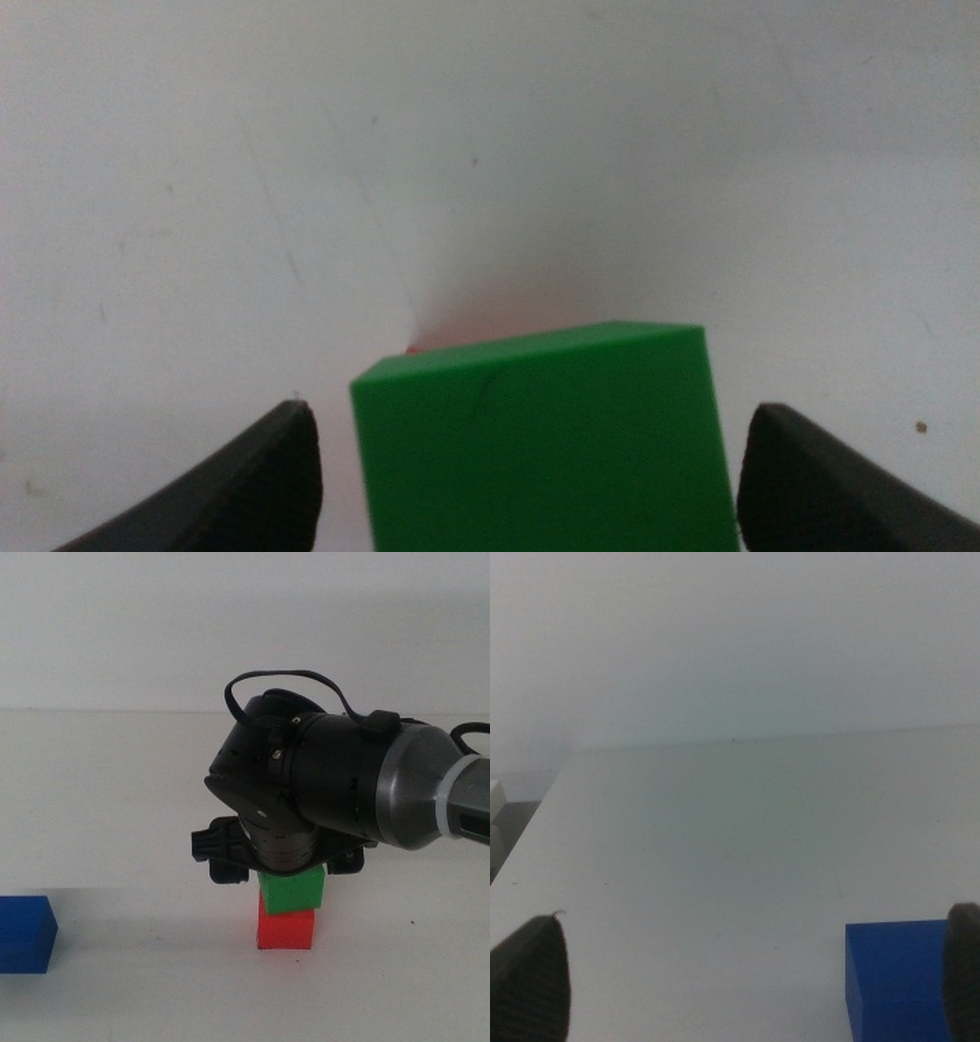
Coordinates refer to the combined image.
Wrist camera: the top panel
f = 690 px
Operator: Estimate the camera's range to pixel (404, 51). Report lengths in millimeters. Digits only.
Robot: 194
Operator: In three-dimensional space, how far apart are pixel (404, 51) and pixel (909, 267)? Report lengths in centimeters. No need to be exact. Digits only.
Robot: 16
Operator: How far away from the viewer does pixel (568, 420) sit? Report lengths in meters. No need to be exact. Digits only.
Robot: 0.10
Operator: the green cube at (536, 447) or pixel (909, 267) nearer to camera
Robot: green cube at (536, 447)
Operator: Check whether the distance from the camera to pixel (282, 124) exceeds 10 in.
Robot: No
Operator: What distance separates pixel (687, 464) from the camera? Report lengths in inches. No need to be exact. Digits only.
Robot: 4
